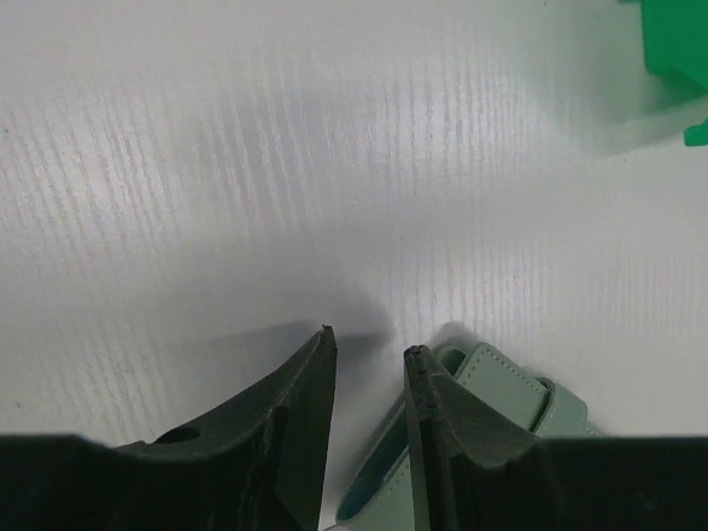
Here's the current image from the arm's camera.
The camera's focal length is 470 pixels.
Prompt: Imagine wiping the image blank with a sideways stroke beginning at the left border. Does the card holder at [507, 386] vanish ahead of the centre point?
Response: no

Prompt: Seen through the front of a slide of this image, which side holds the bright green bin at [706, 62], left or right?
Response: right

